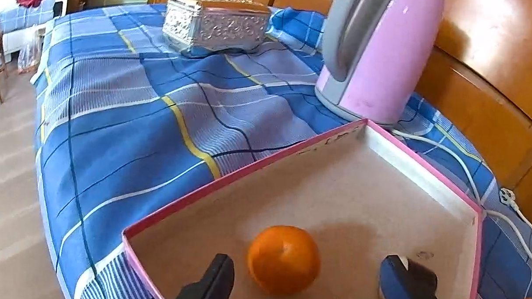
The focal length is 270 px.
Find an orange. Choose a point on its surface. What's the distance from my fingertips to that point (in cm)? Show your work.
Where the fingertips would meet: pixel (305, 256), depth ~ 13.1 cm
Orange: pixel (283, 260), depth ~ 13.8 cm
Forward = object depth - fingertip depth = 13.8 - 13.1 = 0.7 cm
Right of the fingertips ~ -1.2 cm
Down from the fingertips ~ 0.4 cm
Straight-line distance = sqrt(forward**2 + right**2 + down**2) = sqrt(0.7**2 + (-1.2)**2 + 0.4**2) = 1.4 cm
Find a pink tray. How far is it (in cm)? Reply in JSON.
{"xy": [477, 253], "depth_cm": 21.3}
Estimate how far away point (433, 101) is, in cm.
49.2
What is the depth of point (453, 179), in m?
0.345
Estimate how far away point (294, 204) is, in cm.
21.2
